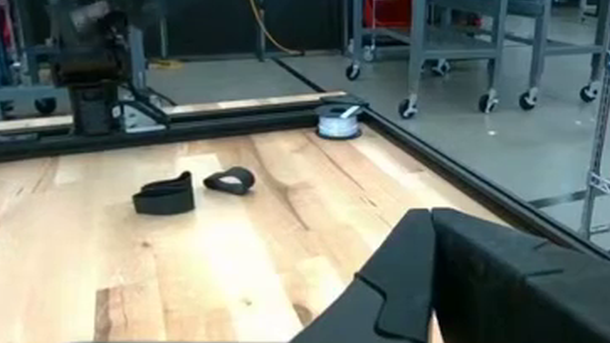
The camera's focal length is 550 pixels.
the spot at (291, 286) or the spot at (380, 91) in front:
the spot at (291, 286)
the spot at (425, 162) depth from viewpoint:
2.2 ft
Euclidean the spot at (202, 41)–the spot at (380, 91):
5.5 ft
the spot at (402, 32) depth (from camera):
12.6 ft
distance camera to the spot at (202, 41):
14.9 ft
